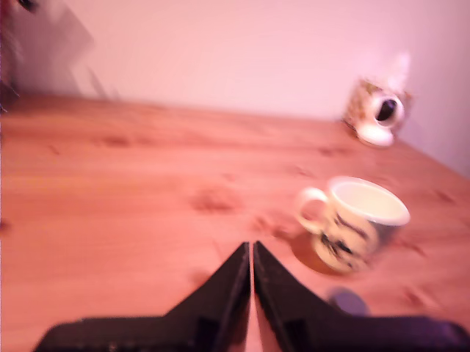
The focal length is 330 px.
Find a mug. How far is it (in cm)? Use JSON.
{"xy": [366, 220], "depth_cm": 33.2}
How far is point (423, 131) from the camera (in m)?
1.031
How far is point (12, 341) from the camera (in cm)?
23.2
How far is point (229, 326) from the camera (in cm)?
7.6
